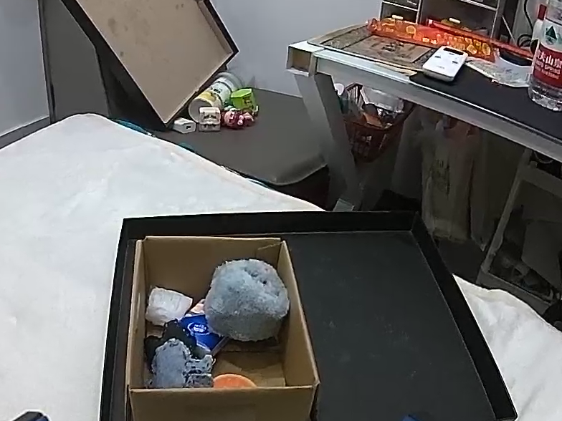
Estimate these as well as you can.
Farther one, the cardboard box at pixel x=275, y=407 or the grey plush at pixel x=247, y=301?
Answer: the grey plush
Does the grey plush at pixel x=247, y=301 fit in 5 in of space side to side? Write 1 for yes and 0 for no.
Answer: 1
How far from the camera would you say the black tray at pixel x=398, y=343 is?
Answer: about 22.8 in
